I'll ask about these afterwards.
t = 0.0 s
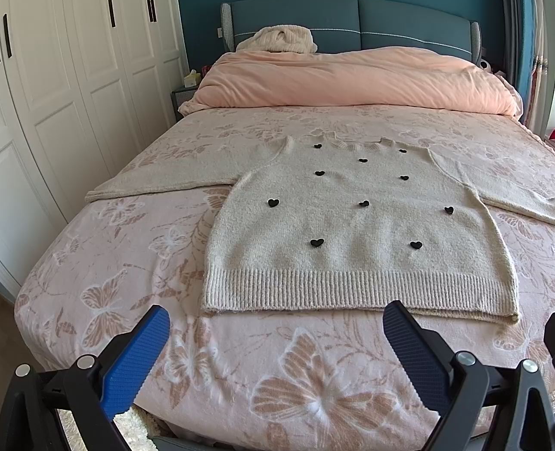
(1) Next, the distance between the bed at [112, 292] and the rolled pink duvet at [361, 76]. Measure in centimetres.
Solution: approx. 109.1 centimetres
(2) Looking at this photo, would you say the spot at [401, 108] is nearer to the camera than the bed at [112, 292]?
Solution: no
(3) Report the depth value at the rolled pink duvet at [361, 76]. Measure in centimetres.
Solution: approx. 91.9 centimetres
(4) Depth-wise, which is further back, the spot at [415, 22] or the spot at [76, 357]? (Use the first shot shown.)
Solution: the spot at [415, 22]
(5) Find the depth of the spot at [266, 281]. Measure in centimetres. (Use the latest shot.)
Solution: approx. 33.6 centimetres
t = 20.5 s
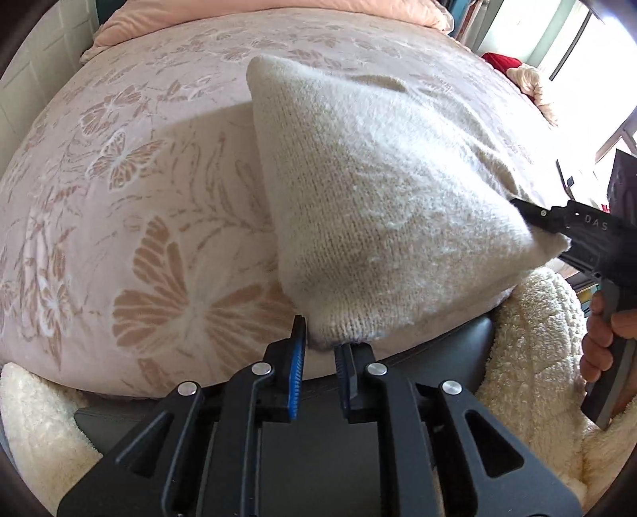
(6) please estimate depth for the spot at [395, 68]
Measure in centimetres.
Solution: approx. 34.2 centimetres
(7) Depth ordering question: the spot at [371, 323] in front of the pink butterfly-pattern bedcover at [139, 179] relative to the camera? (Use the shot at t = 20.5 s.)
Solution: yes
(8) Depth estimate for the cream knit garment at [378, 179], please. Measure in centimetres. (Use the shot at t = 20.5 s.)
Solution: approx. 10.7 centimetres
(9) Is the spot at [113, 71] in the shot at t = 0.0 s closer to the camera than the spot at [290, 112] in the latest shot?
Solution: no
